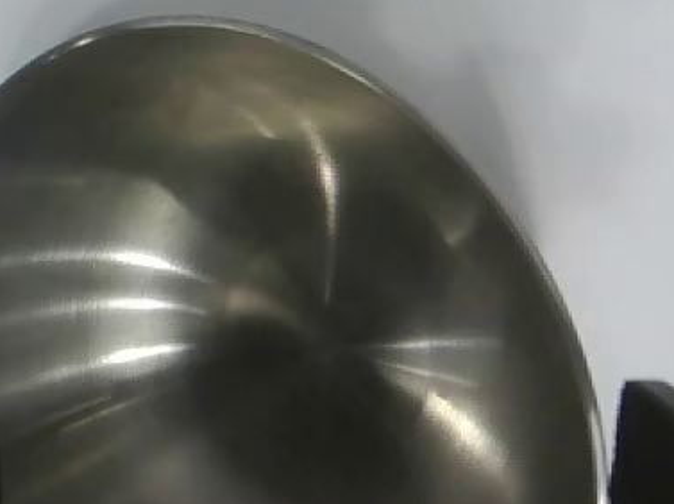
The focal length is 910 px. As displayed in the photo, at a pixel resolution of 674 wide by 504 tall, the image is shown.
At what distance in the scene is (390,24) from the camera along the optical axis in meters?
0.284

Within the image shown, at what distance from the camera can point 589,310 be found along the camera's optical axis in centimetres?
26.8

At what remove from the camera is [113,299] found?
29.0cm

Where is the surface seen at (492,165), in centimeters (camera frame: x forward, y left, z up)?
(27.5, -4.6, 2.6)

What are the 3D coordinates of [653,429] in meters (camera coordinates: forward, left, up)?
(0.112, -0.037, -0.021)

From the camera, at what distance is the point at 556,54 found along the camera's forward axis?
0.266 m

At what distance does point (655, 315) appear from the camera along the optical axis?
261mm

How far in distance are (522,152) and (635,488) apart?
0.541 ft

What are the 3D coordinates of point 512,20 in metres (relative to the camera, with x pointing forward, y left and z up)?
(0.270, -0.051, 0.068)

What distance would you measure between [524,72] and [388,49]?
1.68 inches

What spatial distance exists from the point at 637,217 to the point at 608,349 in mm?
38

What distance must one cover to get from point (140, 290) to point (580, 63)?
0.149 metres

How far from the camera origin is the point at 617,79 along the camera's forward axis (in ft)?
0.855

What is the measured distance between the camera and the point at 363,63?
28.8 cm

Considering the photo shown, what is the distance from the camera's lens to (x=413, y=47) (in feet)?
0.924

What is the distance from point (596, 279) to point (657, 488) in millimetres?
159

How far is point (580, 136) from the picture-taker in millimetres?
265

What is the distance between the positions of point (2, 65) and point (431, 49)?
0.168 metres
